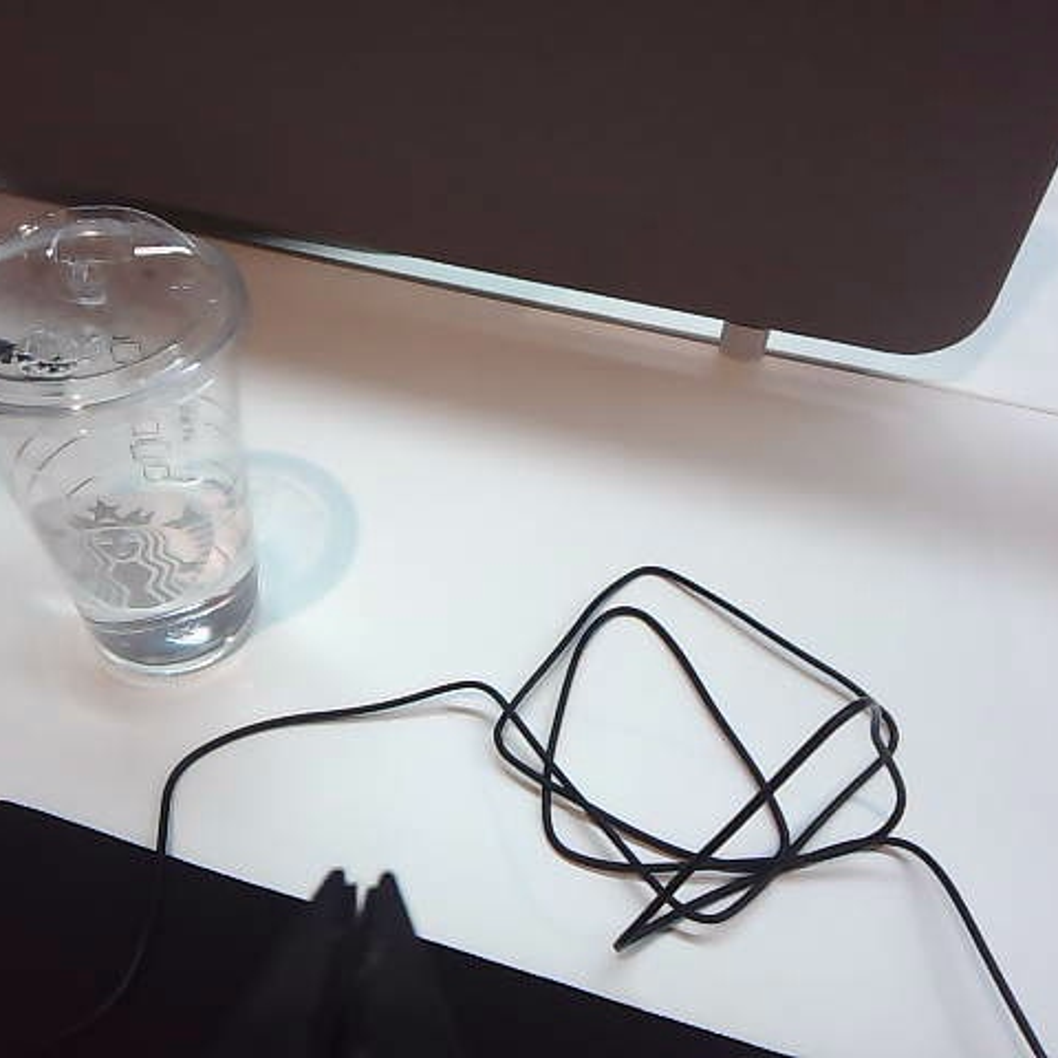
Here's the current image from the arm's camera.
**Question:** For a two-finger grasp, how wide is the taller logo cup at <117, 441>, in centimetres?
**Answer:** 8.0 centimetres

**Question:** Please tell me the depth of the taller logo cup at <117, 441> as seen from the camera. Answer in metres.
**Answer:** 0.287 metres

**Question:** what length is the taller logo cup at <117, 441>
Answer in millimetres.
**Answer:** 148 millimetres

